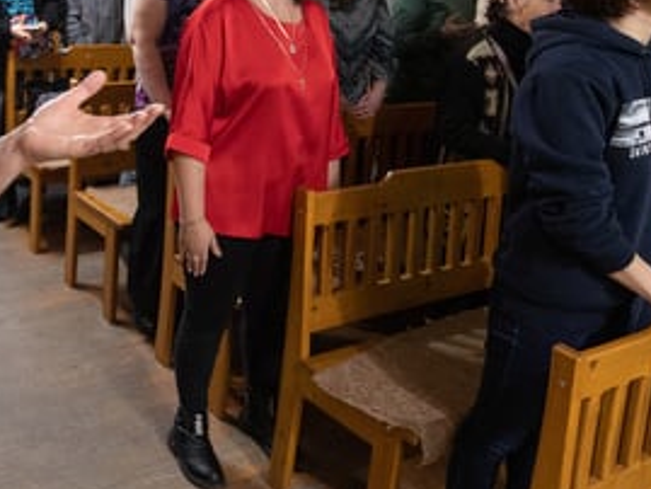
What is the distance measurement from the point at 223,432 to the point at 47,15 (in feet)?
7.12

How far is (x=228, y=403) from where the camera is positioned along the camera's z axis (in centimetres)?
253

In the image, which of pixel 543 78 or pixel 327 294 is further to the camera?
pixel 327 294

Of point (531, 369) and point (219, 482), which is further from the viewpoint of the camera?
point (219, 482)

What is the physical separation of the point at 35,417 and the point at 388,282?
1045 millimetres

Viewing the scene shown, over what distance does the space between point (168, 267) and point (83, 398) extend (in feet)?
1.50

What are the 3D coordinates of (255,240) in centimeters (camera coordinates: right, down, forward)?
(-17, -1, 202)

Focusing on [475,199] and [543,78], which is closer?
[543,78]

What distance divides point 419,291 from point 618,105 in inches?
32.6

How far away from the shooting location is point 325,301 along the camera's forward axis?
2.00 m

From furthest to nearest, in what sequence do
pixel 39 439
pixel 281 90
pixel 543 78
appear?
pixel 39 439, pixel 281 90, pixel 543 78

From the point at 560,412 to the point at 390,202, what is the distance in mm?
796

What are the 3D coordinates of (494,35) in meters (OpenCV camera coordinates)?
(0.46, -0.59, 2.52)

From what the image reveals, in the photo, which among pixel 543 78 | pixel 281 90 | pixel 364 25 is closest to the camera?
pixel 543 78

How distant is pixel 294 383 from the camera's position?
2030 mm

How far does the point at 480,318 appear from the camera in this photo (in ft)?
7.30

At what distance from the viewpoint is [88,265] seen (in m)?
3.39

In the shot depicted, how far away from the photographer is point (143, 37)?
2.34 m

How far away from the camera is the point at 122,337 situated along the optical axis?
2835 millimetres

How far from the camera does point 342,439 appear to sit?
2.45 meters

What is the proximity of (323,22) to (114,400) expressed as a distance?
1.22 meters

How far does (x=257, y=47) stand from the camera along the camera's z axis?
6.08 ft

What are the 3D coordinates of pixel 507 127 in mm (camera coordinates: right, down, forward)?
(498, -334, 2547)
